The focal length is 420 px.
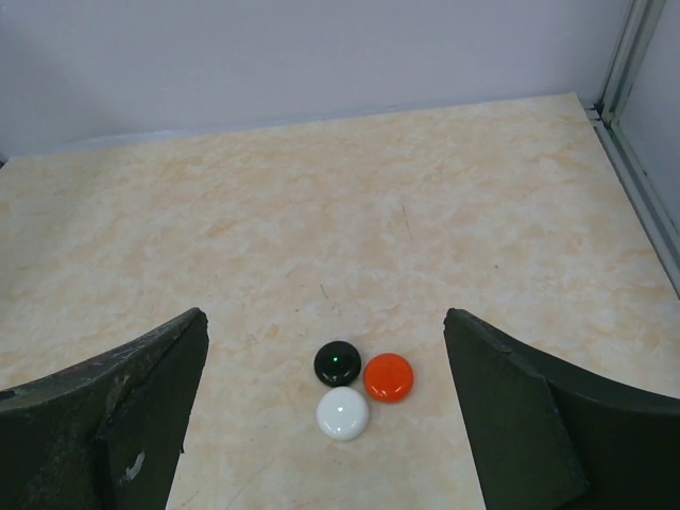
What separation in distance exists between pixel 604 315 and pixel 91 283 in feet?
2.107

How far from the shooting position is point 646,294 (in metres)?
0.424

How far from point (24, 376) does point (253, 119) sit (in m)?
0.531

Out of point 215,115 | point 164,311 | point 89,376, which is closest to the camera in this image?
point 89,376

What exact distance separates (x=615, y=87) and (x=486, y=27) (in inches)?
8.73

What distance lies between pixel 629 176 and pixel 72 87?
3.037 feet

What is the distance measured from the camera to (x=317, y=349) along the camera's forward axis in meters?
0.455

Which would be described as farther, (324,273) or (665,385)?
(324,273)

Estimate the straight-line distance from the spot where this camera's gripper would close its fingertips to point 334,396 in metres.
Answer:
0.272

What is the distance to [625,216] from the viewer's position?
1.607ft

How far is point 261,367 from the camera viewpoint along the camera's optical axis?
453mm

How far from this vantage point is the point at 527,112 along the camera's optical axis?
0.649 metres

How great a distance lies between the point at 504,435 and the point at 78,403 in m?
0.092

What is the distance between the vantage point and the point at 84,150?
0.832 metres

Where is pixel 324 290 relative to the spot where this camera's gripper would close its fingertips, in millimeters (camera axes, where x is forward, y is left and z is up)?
(353, 15, -18)

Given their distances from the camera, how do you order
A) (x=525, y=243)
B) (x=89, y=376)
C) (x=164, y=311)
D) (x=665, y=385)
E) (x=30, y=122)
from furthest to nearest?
1. (x=30, y=122)
2. (x=164, y=311)
3. (x=525, y=243)
4. (x=665, y=385)
5. (x=89, y=376)

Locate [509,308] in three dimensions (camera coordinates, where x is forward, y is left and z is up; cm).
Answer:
(44.2, -18.1, -5.3)

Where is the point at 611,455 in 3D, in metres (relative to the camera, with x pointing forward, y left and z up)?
(0.062, -0.041, -0.030)

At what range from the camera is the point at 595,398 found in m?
0.070

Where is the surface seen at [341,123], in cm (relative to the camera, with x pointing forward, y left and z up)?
(72.1, -0.3, 23.3)

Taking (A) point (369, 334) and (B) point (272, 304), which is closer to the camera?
(A) point (369, 334)

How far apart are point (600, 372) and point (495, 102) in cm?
46.8

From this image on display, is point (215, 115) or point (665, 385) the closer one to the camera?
point (665, 385)

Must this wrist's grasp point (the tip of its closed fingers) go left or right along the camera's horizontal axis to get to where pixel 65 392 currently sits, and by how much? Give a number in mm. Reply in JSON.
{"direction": "left", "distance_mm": 46}

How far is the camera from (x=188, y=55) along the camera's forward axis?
68.7cm

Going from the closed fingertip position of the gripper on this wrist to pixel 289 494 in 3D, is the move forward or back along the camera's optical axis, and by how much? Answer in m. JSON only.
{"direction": "forward", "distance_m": 0.220}

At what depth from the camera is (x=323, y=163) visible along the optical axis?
66.1 cm
